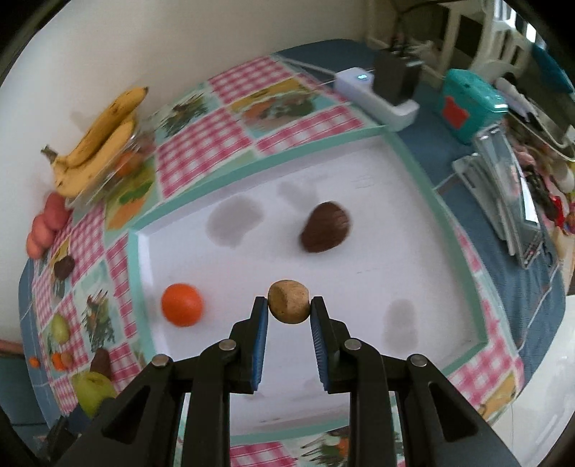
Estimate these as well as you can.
camera-to-spot at pixel [263, 411] distance: 0.158 m
camera-to-spot at pixel [330, 166] distance: 0.211 m
camera-to-spot at pixel [135, 306] distance: 0.172 m
camera-to-spot at pixel [381, 199] distance: 0.194 m
camera-to-spot at pixel [246, 162] distance: 0.225 m
camera-to-spot at pixel [340, 286] distance: 0.179 m
the spot at pixel [271, 323] depth value: 0.179 m
